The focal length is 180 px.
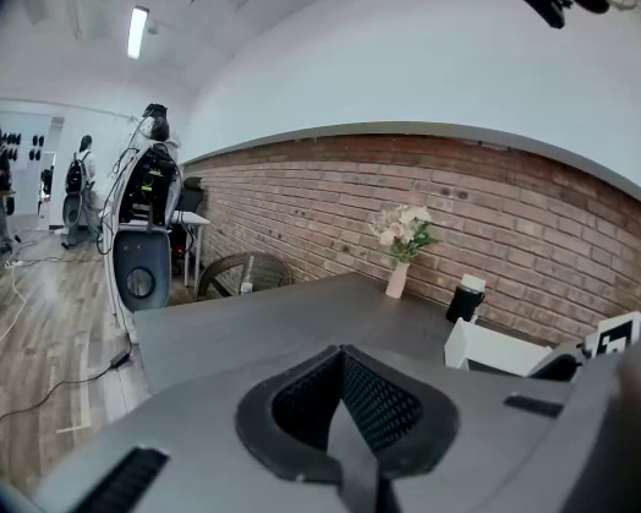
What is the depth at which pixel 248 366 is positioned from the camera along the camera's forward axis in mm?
234

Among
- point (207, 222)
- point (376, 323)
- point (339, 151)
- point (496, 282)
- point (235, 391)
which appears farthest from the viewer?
point (207, 222)

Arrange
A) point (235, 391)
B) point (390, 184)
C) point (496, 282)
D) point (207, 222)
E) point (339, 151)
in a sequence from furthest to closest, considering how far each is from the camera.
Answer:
point (207, 222), point (339, 151), point (390, 184), point (496, 282), point (235, 391)

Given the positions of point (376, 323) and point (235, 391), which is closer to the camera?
point (235, 391)

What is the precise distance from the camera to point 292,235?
45.36 inches

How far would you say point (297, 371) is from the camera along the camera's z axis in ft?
0.261

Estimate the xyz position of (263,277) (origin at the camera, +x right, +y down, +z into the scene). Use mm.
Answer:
(-336, 123, 1074)

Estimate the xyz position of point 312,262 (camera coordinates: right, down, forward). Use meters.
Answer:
(-0.046, 0.035, 1.057)

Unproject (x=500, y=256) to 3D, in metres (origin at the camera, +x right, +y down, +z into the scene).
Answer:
(0.665, 0.004, 0.505)

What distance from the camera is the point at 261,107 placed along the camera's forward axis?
3.864 feet

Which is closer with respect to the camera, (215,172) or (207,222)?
(207,222)

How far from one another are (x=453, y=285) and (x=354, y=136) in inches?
34.40

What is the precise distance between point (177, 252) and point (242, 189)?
1.291m

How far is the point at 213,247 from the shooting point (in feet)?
6.442

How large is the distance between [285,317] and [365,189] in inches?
28.13

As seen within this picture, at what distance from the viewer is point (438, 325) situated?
0.466 m

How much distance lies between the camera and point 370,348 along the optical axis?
1.080ft

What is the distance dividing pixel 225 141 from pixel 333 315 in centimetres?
195.0

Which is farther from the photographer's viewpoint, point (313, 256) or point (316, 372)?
point (313, 256)

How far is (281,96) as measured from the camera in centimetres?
102.7

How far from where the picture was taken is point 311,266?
3.491 ft

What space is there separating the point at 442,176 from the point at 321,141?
0.723 meters

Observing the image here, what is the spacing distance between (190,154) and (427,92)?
3325mm
